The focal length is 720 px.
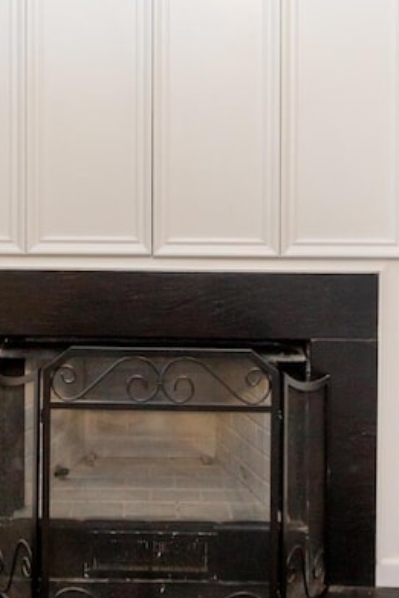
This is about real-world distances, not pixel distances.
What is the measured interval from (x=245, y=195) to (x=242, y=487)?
83 cm

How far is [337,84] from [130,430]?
1175 mm

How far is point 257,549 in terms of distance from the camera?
7.22 feet

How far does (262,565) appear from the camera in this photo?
220 cm

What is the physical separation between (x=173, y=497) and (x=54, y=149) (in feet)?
3.49

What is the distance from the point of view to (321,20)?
205cm

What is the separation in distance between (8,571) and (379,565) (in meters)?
1.10

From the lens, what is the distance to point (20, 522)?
7.18ft

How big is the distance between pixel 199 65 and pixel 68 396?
103 centimetres

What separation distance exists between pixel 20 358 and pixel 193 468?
591 mm

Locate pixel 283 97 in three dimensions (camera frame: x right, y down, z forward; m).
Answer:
(0.25, -0.60, 2.08)

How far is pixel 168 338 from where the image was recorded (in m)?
2.22

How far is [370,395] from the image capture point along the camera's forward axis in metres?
2.27

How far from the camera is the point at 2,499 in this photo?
2212mm

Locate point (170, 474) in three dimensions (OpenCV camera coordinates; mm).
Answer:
(-90, 485, 2217)

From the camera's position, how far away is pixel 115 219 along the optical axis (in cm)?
214

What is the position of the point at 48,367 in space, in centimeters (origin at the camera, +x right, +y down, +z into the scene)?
(-41, 17, 201)

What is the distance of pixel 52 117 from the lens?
2077mm
